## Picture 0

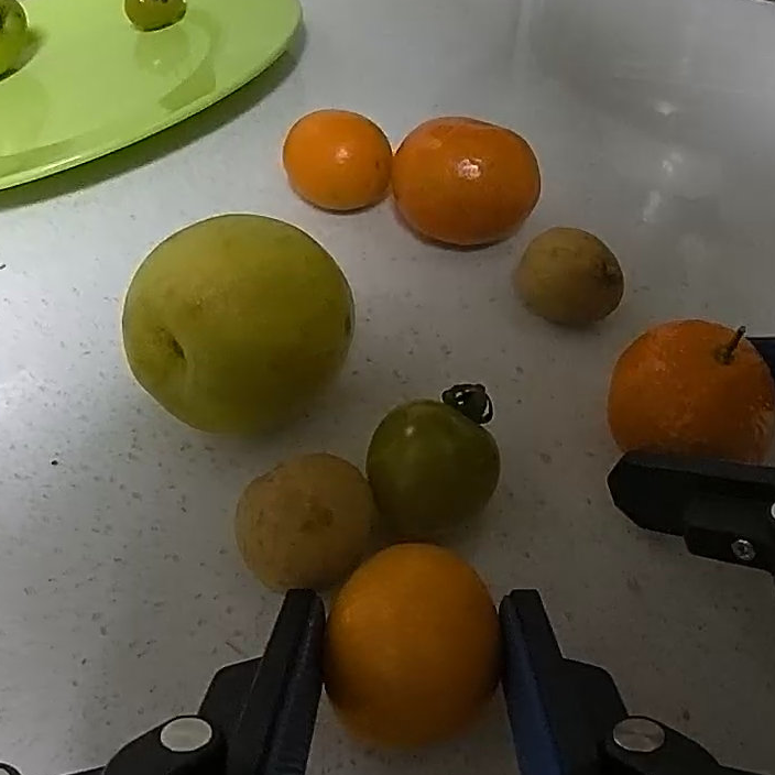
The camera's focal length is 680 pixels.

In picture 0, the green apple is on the left.
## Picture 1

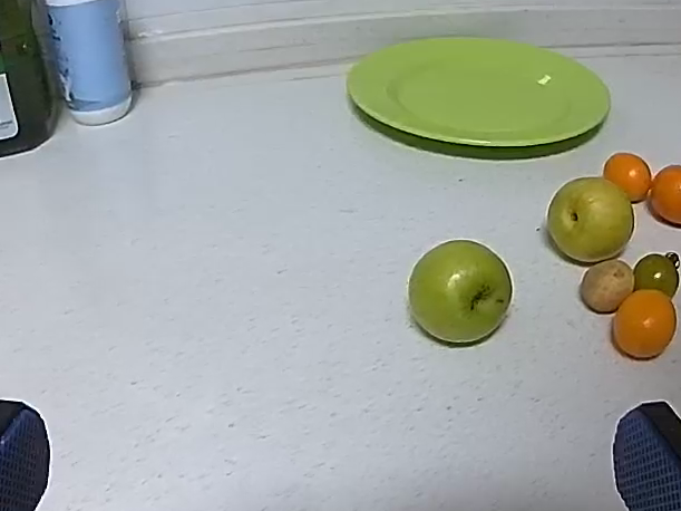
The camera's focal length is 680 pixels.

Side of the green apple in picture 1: right.
